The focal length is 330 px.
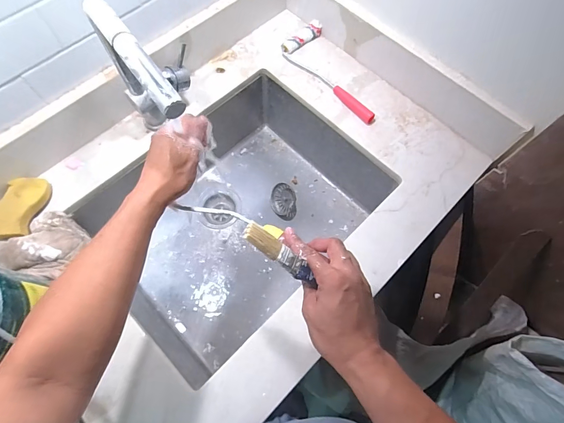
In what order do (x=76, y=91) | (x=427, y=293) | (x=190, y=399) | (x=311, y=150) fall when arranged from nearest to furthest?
(x=190, y=399) → (x=76, y=91) → (x=427, y=293) → (x=311, y=150)

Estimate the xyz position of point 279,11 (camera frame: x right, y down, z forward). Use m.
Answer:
(-0.006, -0.504, 0.829)

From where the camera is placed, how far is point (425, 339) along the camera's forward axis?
70.7cm

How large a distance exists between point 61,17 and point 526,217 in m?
0.88

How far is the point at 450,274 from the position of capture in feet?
2.14

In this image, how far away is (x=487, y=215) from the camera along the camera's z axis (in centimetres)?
69.1

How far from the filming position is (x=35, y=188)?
1.996 ft

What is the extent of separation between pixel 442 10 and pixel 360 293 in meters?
0.58

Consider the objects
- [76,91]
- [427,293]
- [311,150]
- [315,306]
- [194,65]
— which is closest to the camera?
[315,306]

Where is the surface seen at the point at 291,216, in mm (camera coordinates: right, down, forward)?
(25, 14, 863)

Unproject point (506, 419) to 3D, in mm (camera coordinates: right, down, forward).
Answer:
(542, 503, 796)

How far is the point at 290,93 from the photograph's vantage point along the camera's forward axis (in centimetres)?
75.9

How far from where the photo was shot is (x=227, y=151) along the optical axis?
924 millimetres

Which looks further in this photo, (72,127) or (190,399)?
(72,127)

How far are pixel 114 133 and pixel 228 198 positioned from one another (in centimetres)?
31.8

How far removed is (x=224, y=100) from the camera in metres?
0.74

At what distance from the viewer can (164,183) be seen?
0.42 meters

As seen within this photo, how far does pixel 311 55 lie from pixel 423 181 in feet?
1.30

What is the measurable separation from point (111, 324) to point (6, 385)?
9.0 centimetres

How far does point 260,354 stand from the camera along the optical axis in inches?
21.20

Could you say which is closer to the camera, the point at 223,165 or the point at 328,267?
the point at 328,267

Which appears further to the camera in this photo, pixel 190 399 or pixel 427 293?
pixel 427 293

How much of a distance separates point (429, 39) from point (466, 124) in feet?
0.61
